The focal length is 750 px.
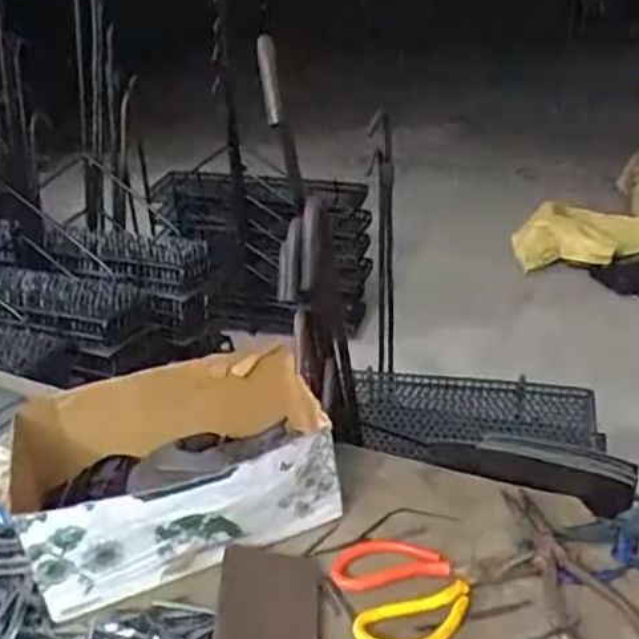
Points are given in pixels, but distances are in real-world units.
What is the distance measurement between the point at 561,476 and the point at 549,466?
15 mm

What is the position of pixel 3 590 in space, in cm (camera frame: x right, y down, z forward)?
(-27.9, 23.9, 66.3)

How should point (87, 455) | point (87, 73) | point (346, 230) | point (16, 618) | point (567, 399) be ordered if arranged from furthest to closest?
point (346, 230)
point (87, 73)
point (567, 399)
point (87, 455)
point (16, 618)

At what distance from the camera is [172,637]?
628 millimetres

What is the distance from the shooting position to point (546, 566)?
642 millimetres

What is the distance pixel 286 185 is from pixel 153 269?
2.962 feet

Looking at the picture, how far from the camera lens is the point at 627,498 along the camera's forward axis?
68.6cm

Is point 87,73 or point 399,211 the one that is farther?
point 399,211

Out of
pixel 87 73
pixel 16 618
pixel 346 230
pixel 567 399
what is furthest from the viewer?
pixel 346 230

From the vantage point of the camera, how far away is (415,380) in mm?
1068

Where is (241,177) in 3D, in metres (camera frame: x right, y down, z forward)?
(-0.248, -0.450, 2.373)

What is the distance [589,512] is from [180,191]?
6.835 feet

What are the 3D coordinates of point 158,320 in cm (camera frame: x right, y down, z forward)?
(-30.6, 0.3, 142.7)

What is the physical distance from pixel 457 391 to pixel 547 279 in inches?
53.77

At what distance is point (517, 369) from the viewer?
2.274 m

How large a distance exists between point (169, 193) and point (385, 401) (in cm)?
175.1

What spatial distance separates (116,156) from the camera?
1720 mm

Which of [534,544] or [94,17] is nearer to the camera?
[534,544]

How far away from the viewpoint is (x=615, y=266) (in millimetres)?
1994

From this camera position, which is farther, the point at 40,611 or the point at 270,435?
the point at 270,435

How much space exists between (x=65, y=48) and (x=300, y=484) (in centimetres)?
133.7

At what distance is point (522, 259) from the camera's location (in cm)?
224.2

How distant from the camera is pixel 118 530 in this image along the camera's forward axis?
626mm
